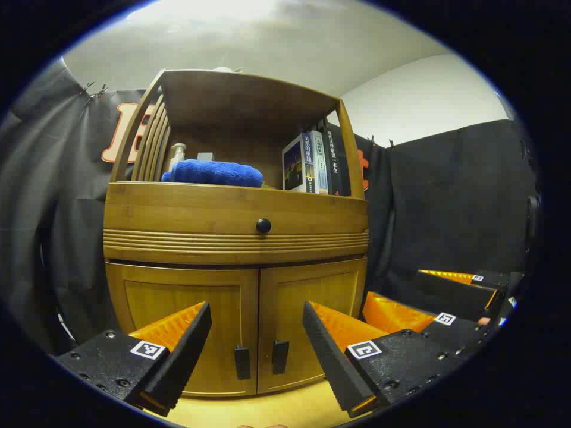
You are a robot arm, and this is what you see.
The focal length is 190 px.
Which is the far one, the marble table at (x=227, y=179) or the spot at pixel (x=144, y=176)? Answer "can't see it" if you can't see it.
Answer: can't see it
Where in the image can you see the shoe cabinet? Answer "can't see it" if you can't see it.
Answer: (x=235, y=235)
